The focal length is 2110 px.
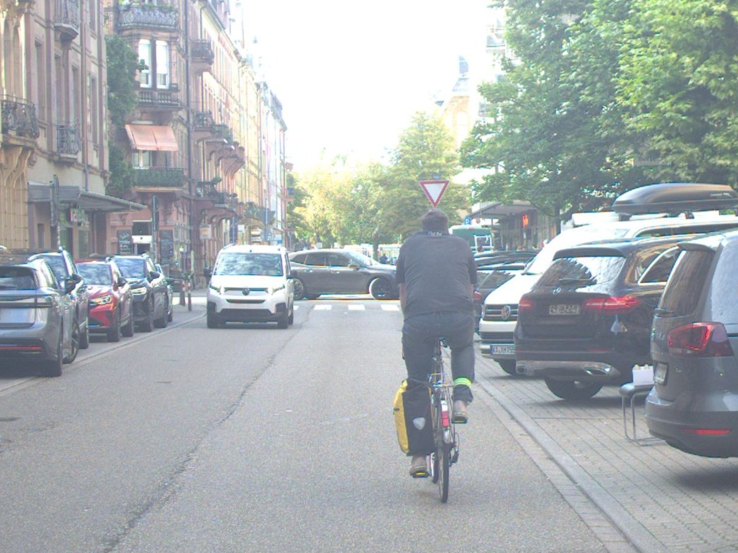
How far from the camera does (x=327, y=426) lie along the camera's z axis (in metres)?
19.0

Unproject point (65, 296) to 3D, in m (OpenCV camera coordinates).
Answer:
(-3.76, 0.25, 26.21)

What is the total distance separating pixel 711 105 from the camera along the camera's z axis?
145 ft

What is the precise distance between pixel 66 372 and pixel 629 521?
15.3 meters

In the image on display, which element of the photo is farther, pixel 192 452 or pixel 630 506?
pixel 192 452

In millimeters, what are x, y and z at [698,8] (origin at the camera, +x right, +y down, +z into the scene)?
(6623, -5346, 42493)

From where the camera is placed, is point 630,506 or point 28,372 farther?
point 28,372

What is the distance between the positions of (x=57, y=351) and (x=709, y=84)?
22.3 m

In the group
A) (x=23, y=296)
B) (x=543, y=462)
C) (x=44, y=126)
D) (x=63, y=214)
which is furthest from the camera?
(x=63, y=214)

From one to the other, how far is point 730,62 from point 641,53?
6331 mm

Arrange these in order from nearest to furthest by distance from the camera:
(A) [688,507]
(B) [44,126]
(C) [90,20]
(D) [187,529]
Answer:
(D) [187,529] → (A) [688,507] → (B) [44,126] → (C) [90,20]

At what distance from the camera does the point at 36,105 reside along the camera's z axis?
48.8 metres

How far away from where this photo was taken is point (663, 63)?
4478cm

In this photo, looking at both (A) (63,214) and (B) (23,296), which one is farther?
(A) (63,214)

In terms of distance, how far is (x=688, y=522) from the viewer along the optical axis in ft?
40.6

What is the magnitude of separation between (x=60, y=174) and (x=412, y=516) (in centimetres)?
4360

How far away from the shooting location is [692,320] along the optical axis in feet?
43.5

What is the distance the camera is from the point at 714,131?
44.7 metres

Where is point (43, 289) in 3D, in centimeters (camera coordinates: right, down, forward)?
(-400, 15, 2598)

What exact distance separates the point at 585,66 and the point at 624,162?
7.49m

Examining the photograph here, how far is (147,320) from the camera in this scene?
1565 inches

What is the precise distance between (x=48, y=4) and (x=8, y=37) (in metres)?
4.41

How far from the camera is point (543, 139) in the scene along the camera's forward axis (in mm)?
57037
